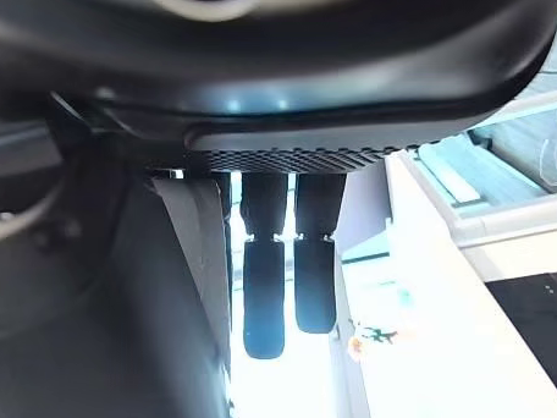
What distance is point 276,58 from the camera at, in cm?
It's 5.5 centimeters away.
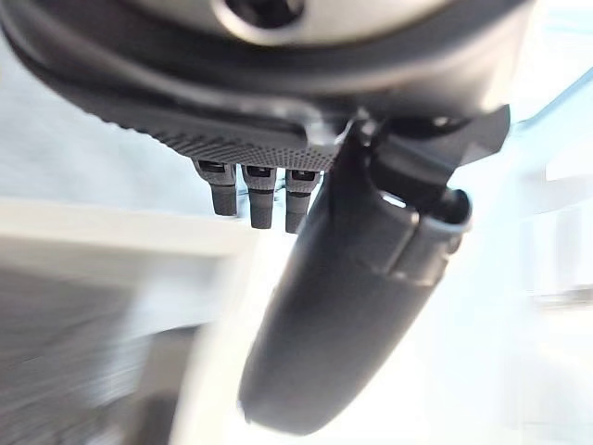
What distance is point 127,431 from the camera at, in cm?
It's 15.2 centimeters away.
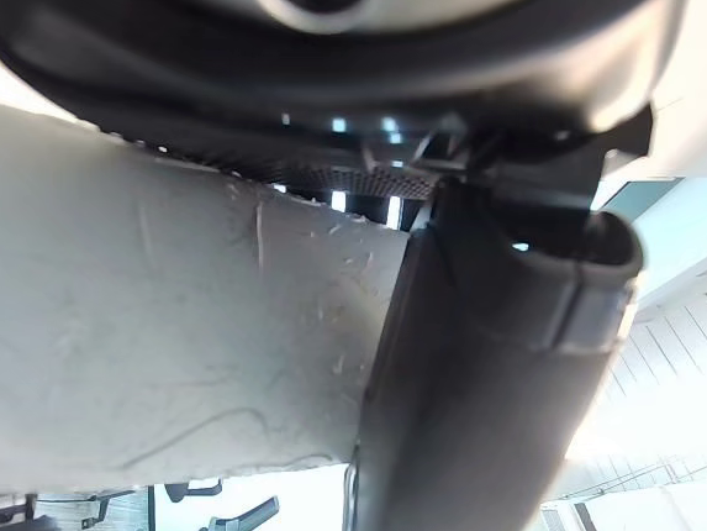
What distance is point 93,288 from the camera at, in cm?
It's 6.8 centimeters away.
